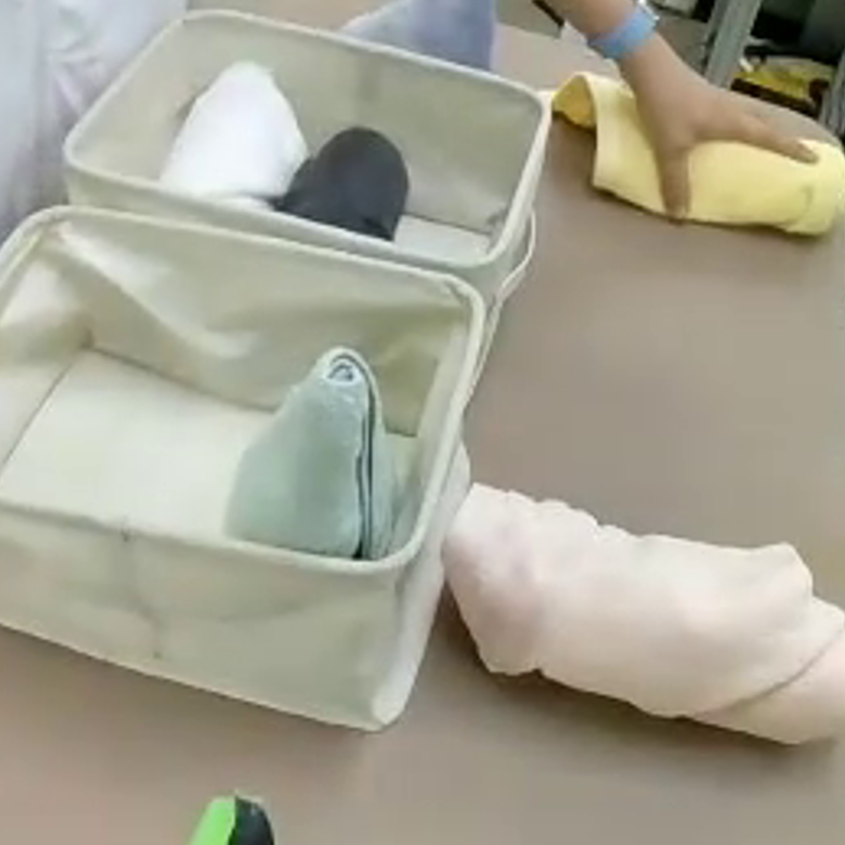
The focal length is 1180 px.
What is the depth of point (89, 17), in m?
0.702
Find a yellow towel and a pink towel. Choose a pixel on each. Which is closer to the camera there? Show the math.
Yellow towel: pixel (755, 187), depth ≈ 96.3 cm
Pink towel: pixel (676, 628), depth ≈ 60.0 cm
Compare the depths: 60.0 < 96.3
Closer: pink towel
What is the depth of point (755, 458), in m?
0.816
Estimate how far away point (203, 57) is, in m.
0.805
